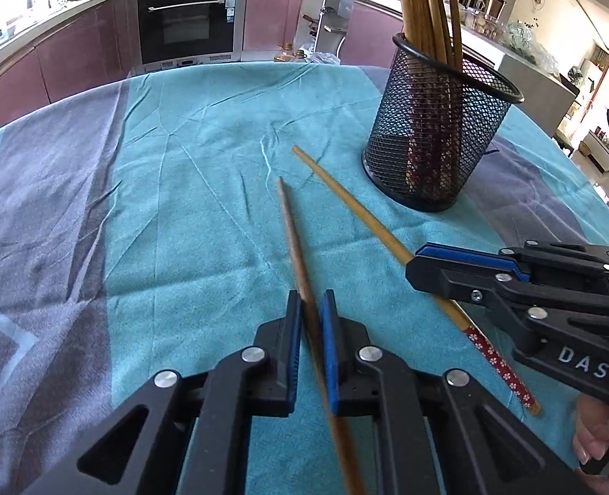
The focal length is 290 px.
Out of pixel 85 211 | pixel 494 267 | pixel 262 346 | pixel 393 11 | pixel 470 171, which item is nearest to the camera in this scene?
pixel 262 346

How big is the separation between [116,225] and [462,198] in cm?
23.8

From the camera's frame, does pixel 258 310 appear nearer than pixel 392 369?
No

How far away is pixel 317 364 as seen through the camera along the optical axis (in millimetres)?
116

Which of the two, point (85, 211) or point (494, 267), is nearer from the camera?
point (494, 267)

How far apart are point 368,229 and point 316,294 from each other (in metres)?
0.054

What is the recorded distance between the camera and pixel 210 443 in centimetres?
4.7

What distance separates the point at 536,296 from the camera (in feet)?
0.250

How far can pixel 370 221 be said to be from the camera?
0.166m

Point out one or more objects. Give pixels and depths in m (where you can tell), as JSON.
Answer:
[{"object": "oven", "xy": [189, 21], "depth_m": 1.486}, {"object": "darker brown chopstick", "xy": [291, 224], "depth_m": 0.156}, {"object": "black mesh holder", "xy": [439, 137]}, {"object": "teal tablecloth", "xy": [196, 215], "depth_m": 0.151}]

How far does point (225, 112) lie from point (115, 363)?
19.7 cm

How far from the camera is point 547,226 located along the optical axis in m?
0.195

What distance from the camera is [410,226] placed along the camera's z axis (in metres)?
0.169

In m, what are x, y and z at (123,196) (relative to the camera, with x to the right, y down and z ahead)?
(-0.112, -0.030, 0.149)

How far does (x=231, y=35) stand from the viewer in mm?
1714

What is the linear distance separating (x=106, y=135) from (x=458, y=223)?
276 mm

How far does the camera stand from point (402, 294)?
14.2cm

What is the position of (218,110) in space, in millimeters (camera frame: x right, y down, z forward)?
(-72, -112, 209)
